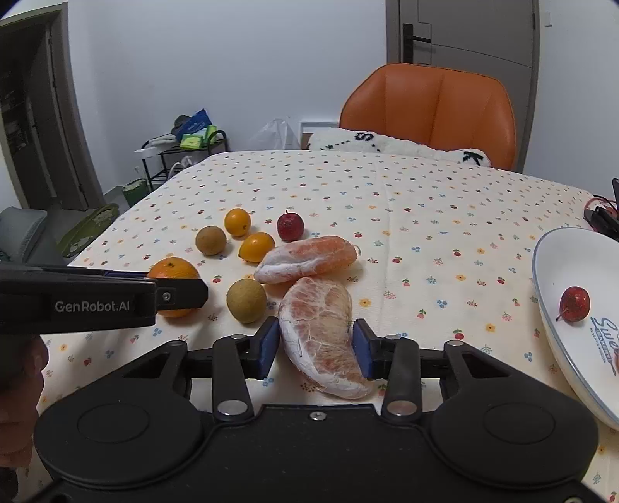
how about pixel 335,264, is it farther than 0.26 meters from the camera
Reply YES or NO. NO
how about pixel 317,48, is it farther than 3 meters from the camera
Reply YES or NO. NO
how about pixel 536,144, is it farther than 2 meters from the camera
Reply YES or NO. NO
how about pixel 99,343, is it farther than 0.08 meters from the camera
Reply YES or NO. YES
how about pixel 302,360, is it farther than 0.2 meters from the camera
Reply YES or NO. NO
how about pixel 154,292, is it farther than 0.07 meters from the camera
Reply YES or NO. YES
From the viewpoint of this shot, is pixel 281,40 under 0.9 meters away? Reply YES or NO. NO
